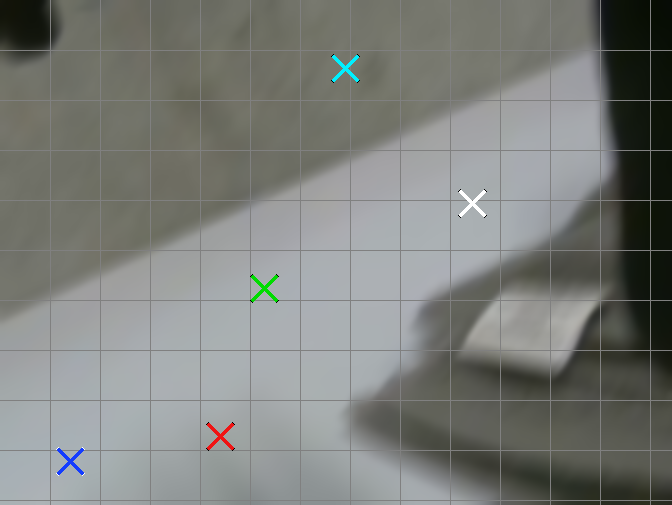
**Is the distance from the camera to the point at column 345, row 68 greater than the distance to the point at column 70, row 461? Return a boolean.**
True

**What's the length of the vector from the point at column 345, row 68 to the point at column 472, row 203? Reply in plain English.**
I get 24.5 cm.

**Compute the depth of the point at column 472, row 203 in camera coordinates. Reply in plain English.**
Depth: 56.2 cm.

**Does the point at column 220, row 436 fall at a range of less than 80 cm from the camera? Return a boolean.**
True

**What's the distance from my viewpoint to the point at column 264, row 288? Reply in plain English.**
Roughly 53.4 cm.

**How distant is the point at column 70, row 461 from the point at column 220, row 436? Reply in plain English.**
It's about 9.0 cm.

